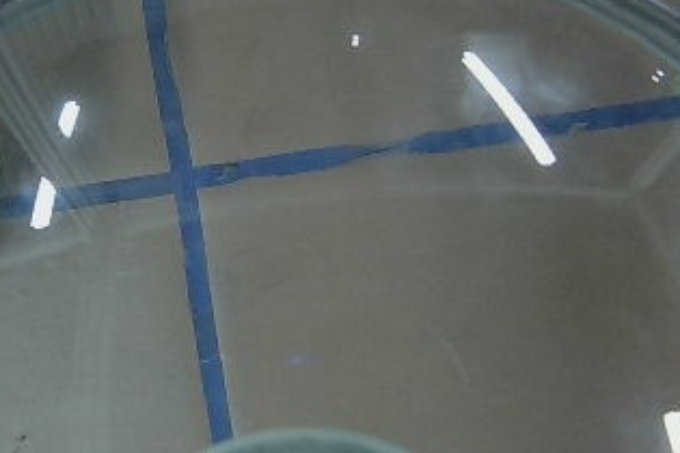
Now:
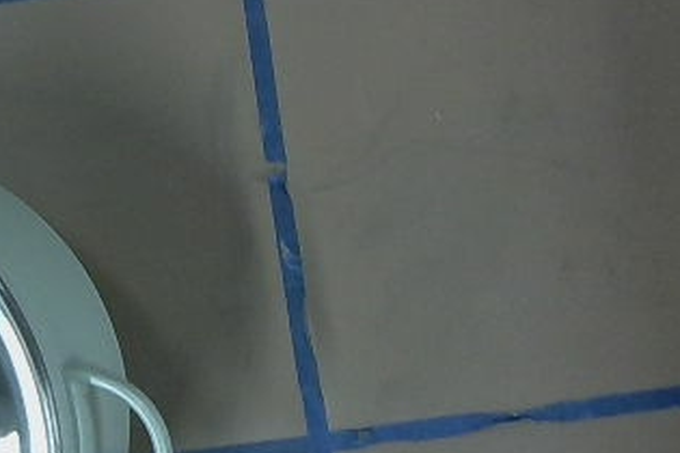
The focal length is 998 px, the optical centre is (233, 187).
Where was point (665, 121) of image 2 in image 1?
out of view
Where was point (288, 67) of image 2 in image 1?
out of view
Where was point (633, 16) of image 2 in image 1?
out of view
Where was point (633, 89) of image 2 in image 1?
out of view
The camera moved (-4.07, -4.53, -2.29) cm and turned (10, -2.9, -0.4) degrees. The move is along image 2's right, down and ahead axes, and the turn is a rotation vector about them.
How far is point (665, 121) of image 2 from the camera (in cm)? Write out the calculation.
In image 1: out of view, so can't triangulate
Depth ~ 45.7 cm
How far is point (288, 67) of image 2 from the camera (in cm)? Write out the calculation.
In image 1: out of view, so can't triangulate
Depth ~ 47.3 cm
